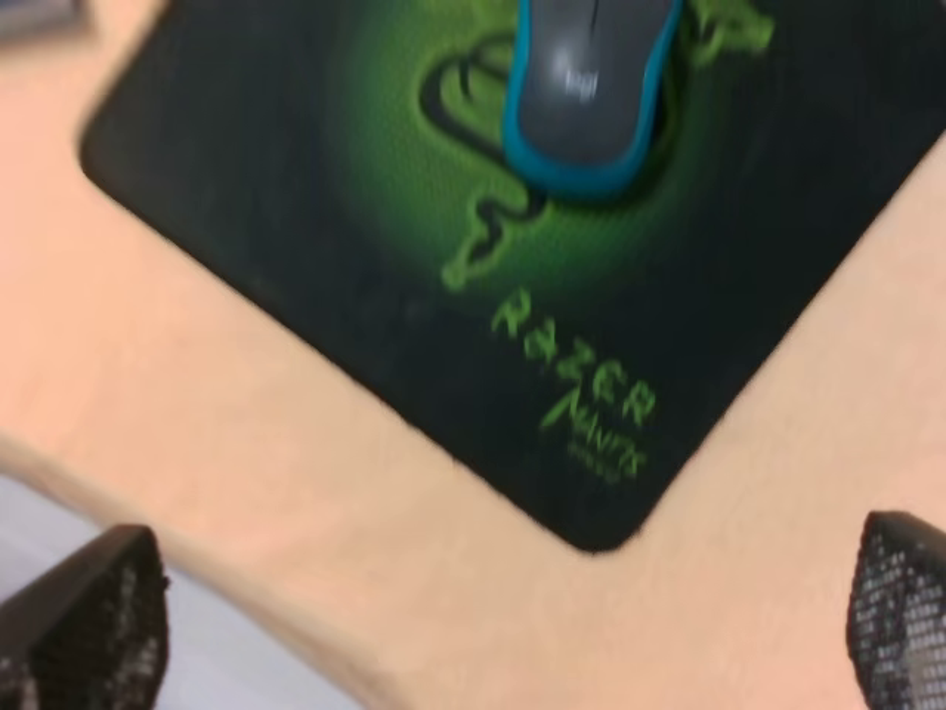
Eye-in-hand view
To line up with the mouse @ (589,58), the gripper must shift right.
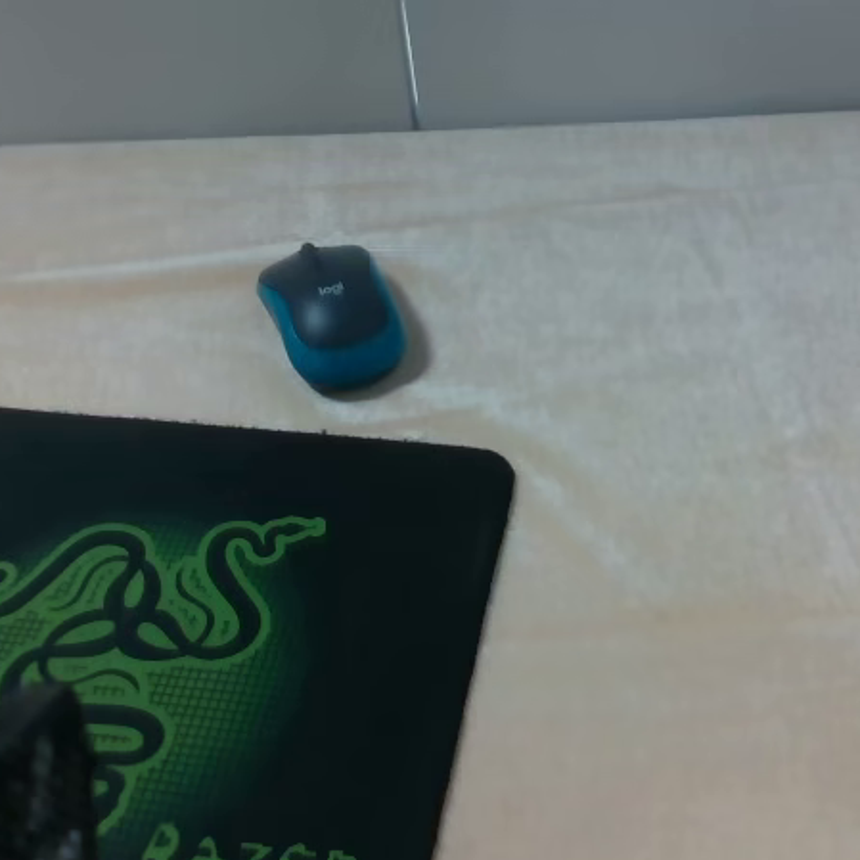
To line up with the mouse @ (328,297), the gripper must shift left.
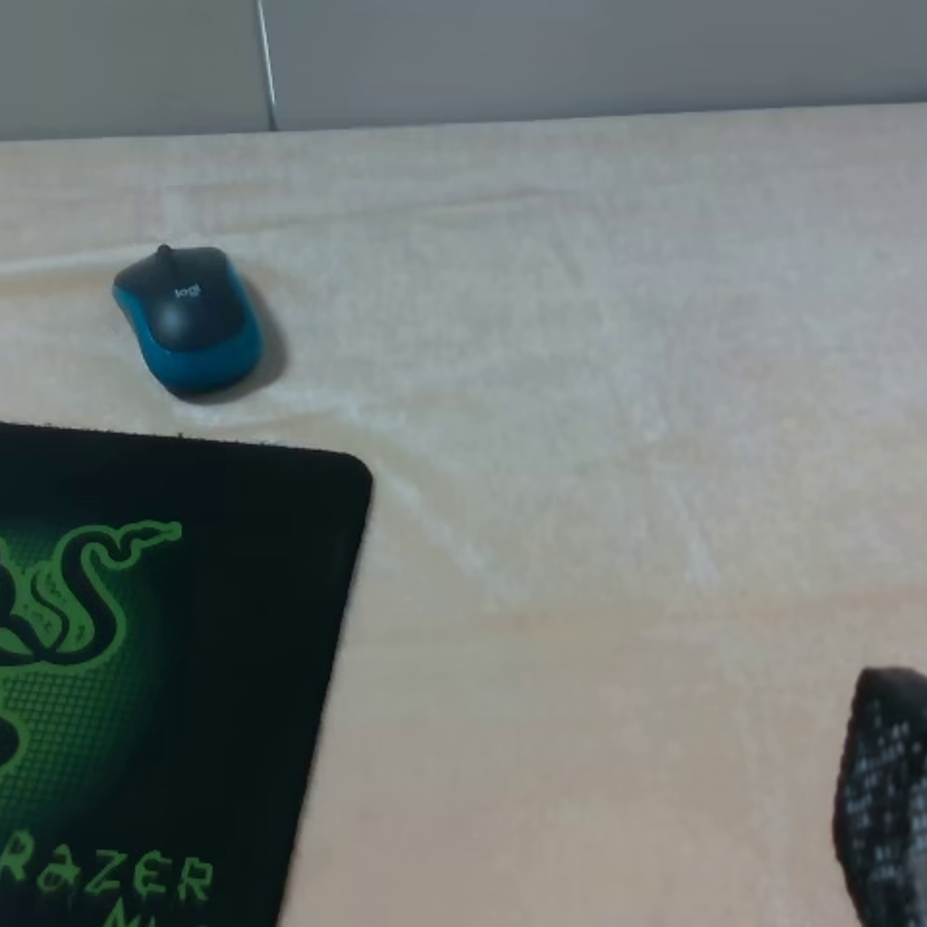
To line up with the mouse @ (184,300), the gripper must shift left.
